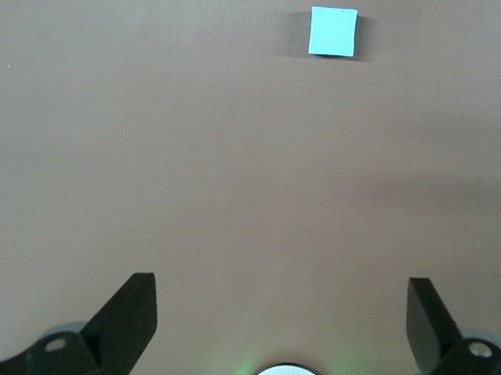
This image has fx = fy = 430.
Quick one: depth of the blue block located at column 331, row 24, in cm?

55

Before I do anything, I need to know how wide the blue block located at column 331, row 24 is. In cm, please.

6

